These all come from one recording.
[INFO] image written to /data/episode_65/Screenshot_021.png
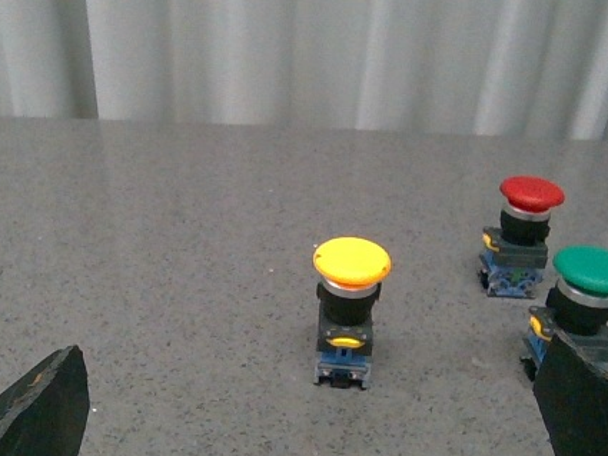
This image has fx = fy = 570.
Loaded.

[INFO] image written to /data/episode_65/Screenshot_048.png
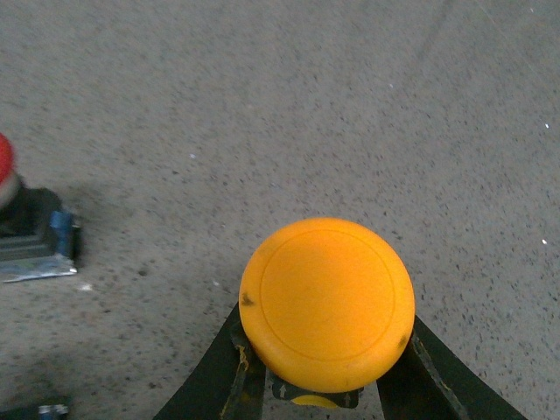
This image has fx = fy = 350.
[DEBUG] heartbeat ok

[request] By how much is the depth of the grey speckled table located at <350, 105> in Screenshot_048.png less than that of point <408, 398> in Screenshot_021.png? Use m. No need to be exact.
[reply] 0.04 meters
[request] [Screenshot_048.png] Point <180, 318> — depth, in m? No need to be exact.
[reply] Around 0.17 meters
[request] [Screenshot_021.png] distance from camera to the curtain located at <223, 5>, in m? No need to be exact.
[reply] Around 0.63 meters
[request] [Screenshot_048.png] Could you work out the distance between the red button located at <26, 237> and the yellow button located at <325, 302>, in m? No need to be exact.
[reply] Around 0.13 meters
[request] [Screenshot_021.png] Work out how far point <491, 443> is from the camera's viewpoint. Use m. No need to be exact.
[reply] Around 0.28 meters
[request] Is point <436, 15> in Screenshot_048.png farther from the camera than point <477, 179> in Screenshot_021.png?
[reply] Nope
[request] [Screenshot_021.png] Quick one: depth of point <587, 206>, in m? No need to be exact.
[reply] Around 0.54 meters
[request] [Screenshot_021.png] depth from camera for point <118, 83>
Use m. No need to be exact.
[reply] Around 0.66 meters
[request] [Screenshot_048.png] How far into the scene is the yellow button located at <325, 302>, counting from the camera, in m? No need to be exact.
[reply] Around 0.07 meters
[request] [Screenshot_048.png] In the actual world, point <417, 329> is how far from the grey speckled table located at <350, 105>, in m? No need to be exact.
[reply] Around 0.22 meters
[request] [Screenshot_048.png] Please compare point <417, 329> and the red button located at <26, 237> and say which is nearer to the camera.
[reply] Point <417, 329>
